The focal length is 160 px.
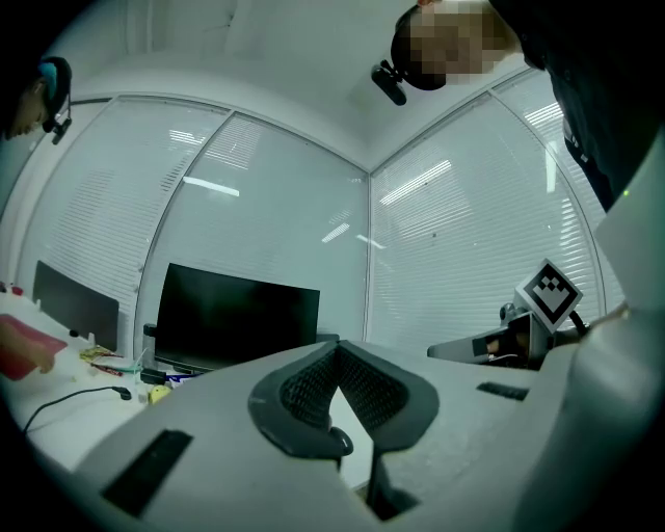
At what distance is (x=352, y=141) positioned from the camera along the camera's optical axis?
1383 millimetres

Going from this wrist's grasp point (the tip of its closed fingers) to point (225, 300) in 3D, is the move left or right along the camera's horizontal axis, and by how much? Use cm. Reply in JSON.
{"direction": "left", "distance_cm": 39.8}

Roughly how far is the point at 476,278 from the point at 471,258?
0.320 ft

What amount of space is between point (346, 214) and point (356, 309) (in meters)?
0.680

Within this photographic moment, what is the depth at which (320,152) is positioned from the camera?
3.710 ft

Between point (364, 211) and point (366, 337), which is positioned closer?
point (366, 337)

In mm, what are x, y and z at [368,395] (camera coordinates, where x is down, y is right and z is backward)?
(73, 19, -72)

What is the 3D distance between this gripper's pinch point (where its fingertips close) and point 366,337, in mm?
997

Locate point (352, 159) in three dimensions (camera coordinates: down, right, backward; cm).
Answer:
(-98.5, 17.4, -128.1)

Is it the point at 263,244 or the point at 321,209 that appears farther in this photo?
the point at 321,209

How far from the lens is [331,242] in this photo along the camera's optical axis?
1010mm

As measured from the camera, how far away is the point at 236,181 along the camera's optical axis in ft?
2.458

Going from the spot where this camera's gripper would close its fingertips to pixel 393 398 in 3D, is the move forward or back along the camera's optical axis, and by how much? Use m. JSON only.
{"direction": "back", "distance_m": 0.054}

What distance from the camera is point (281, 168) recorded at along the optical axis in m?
0.913

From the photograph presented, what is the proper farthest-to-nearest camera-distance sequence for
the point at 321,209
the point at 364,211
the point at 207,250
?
the point at 364,211, the point at 321,209, the point at 207,250

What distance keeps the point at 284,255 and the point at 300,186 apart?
49.2 centimetres

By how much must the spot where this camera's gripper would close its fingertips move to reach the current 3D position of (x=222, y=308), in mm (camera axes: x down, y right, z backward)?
(97, -405, -374)

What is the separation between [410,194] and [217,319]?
4.019 feet

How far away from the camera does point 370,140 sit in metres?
1.488

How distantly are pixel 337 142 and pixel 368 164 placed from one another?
1.232ft

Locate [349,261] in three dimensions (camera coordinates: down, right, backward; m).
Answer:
(-0.032, 0.106, -1.054)

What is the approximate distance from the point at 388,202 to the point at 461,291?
80.7 centimetres

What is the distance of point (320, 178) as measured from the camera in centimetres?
106.9

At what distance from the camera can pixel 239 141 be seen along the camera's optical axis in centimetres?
78.3

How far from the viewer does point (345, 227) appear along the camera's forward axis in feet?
3.591

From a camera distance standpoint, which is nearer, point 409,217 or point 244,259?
point 244,259

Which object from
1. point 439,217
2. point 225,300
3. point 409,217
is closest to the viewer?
point 225,300
